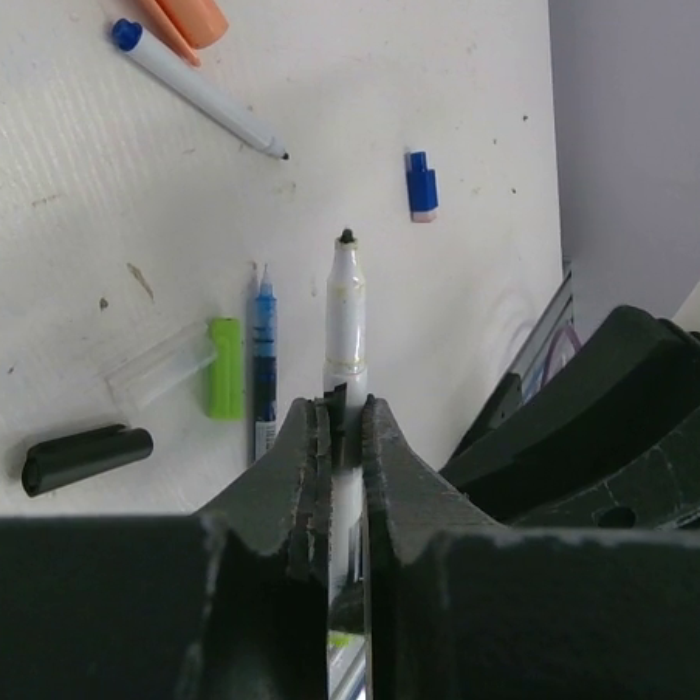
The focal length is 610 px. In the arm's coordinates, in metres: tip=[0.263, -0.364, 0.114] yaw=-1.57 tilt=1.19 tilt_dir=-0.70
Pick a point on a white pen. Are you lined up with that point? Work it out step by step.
White pen: at (129, 36)
Where the gripper would land if lowered straight down: (109, 378)
Offset right in the image ≈ 0.003 m
Offset up in the image ≈ 0.108 m
Image right, in the arm's axes = (cos(yaw), sin(yaw)) = (cos(-1.57), sin(-1.57)) = (0.001, -1.000)
Image up, in the arm's axes = (-sin(yaw), cos(yaw)) = (1.000, 0.001)
Move = offset right × image right + offset up × image up = 0.003 × (0.001, -1.000) + 0.108 × (1.000, 0.001) = (0.108, -0.003) m
Goal = tip + move = (0.263, -0.364) + (0.108, -0.003) = (0.371, -0.367) m
Length of the move = √(0.108² + (-0.003)²) = 0.108 m
Lined up (within 0.02 m)? 0.108 ≥ 0.02, so no
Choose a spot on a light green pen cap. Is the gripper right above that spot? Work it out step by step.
Light green pen cap: at (226, 330)
Where the gripper would land if lowered straight down: (109, 378)
Offset right in the image ≈ 0.047 m
Offset up in the image ≈ 0.014 m
Image right, in the arm's axes = (cos(yaw), sin(yaw)) = (cos(-1.57), sin(-1.57)) = (0.001, -1.000)
Image up, in the arm's axes = (-sin(yaw), cos(yaw)) = (1.000, 0.001)
Move = offset right × image right + offset up × image up = 0.047 × (0.001, -1.000) + 0.014 × (1.000, 0.001) = (0.014, -0.047) m
Goal = tip + move = (0.263, -0.364) + (0.014, -0.047) = (0.277, -0.411) m
Length of the move = √(0.014² + (-0.047)²) = 0.049 m
Lined up (within 0.02 m)? 0.049 ≥ 0.02, so no
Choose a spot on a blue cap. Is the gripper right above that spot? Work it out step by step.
Blue cap: at (422, 185)
Where the gripper would land if lowered straight down: (109, 378)
Offset right in the image ≈ 0.197 m
Offset up in the image ≈ 0.088 m
Image right, in the arm's axes = (cos(yaw), sin(yaw)) = (cos(-1.57), sin(-1.57)) = (0.001, -1.000)
Image up, in the arm's axes = (-sin(yaw), cos(yaw)) = (1.000, 0.001)
Move = offset right × image right + offset up × image up = 0.197 × (0.001, -1.000) + 0.088 × (1.000, 0.001) = (0.088, -0.197) m
Goal = tip + move = (0.263, -0.364) + (0.088, -0.197) = (0.351, -0.561) m
Length of the move = √(0.088² + (-0.197)²) = 0.216 m
Lined up (within 0.02 m)? 0.216 ≥ 0.02, so no
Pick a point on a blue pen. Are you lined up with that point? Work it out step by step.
Blue pen: at (264, 330)
Where the gripper would land if lowered straight down: (109, 378)
Offset right in the image ≈ 0.070 m
Offset up in the image ≈ 0.012 m
Image right, in the arm's axes = (cos(yaw), sin(yaw)) = (cos(-1.57), sin(-1.57)) = (0.001, -1.000)
Image up, in the arm's axes = (-sin(yaw), cos(yaw)) = (1.000, 0.001)
Move = offset right × image right + offset up × image up = 0.070 × (0.001, -1.000) + 0.012 × (1.000, 0.001) = (0.012, -0.070) m
Goal = tip + move = (0.263, -0.364) + (0.012, -0.070) = (0.275, -0.434) m
Length of the move = √(0.012² + (-0.070)²) = 0.071 m
Lined up (within 0.02 m)? 0.071 ≥ 0.02, so no
